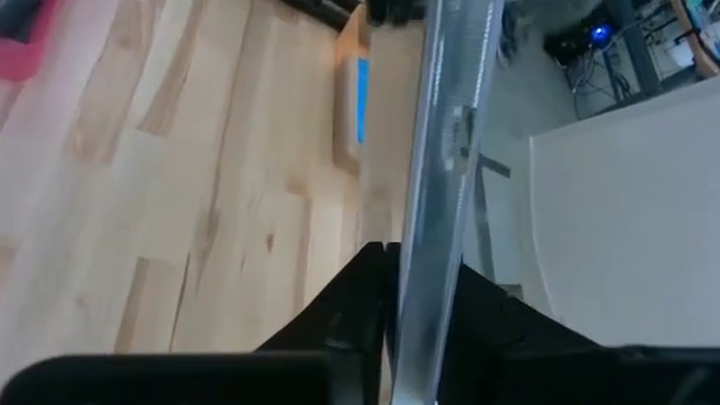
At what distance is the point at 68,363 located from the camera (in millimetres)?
35

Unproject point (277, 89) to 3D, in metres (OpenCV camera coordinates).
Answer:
(-0.109, -0.150, 0.567)

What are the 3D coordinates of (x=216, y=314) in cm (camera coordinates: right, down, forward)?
(-14.1, 11.0, 42.7)

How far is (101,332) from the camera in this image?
0.368 m

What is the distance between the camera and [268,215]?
1.631 feet

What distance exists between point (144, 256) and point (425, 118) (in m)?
0.411

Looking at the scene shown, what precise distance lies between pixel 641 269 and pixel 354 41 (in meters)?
0.495

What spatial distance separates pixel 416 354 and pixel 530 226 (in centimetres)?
22.0

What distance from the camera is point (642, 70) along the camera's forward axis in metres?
2.974

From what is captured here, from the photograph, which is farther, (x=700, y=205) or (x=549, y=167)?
(x=549, y=167)

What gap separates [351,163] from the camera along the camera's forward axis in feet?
1.847

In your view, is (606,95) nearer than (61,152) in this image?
No

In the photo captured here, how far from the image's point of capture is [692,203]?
21.2cm

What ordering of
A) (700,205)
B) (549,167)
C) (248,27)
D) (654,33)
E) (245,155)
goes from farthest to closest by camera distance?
(654,33), (248,27), (245,155), (549,167), (700,205)

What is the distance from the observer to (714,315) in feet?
0.664

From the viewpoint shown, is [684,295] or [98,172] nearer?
[684,295]

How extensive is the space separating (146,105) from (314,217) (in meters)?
0.224

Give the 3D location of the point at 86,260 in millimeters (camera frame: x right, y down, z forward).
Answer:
(-239, 50, 379)

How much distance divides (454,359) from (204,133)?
465 mm

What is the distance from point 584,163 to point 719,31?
3.786 metres

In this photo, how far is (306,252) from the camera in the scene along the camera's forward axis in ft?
1.673

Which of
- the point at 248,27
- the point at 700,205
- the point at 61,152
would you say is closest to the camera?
the point at 700,205

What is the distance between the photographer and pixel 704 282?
0.671 feet
